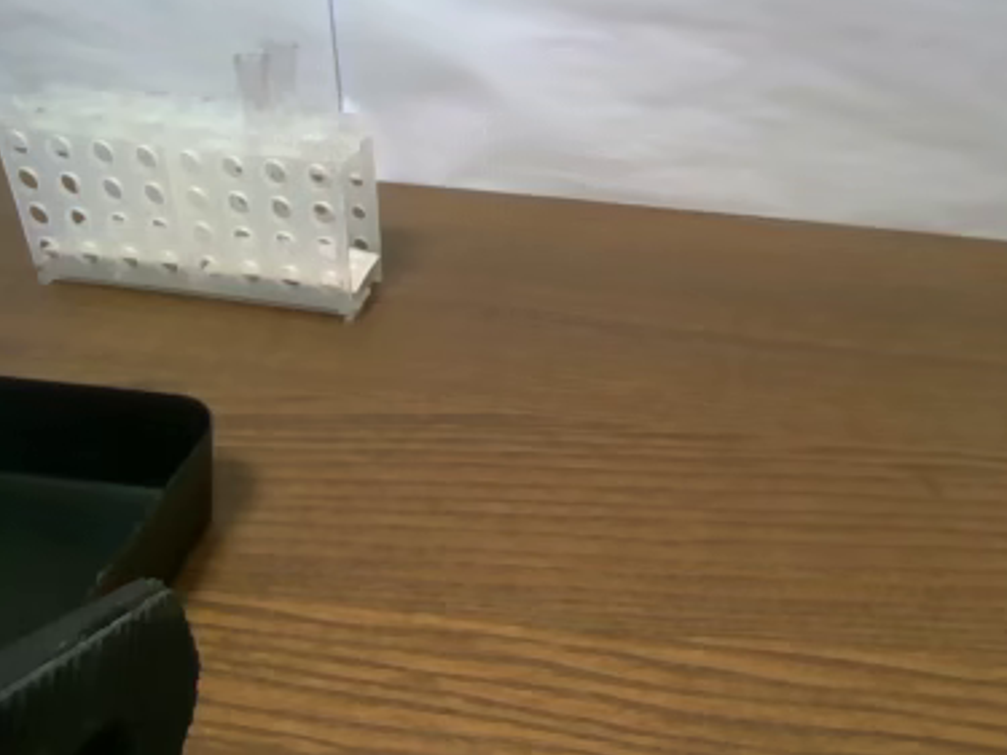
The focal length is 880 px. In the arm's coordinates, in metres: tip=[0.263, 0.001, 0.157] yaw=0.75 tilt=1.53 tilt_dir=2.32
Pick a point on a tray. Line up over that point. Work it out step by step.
Tray: at (1, 388)
Where the gripper would land: below the picture
Gap right in the picture ≈ -0.227 m
Gap up in the picture ≈ 0.206 m
Picture right, in the arm's axes = (cos(yaw), sin(yaw)) = (cos(0.75), sin(0.75)) = (0.732, 0.682)
Picture up, in the arm's axes = (-sin(yaw), cos(yaw)) = (-0.682, 0.732)
Move = gap right × picture right + gap up × picture up = -0.227 × (0.732, 0.682) + 0.206 × (-0.682, 0.732) = (-0.307, -0.004) m
Goal = tip + move = (0.263, 0.001) + (-0.307, -0.004) = (-0.044, -0.003) m
Length of the move = √((-0.307)² + (-0.004)²) = 0.307 m
Lined up already (within 0.02 m)? 0.307 ≥ 0.02, so no
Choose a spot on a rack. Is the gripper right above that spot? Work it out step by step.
Rack: at (197, 205)
Where the gripper would land: below the picture
Gap right in the picture ≈ -0.209 m
Gap up in the picture ≈ 0.348 m
Picture right, in the arm's axes = (cos(yaw), sin(yaw)) = (cos(0.75), sin(0.75)) = (0.732, 0.682)
Picture up, in the arm's axes = (-sin(yaw), cos(yaw)) = (-0.682, 0.732)
Move = gap right × picture right + gap up × picture up = -0.209 × (0.732, 0.682) + 0.348 × (-0.682, 0.732) = (-0.390, 0.112) m
Goal = tip + move = (0.263, 0.001) + (-0.390, 0.112) = (-0.127, 0.113) m
Length of the move = √((-0.390)² + 0.112²) = 0.406 m
Lined up (within 0.02 m)? 0.406 ≥ 0.02, so no
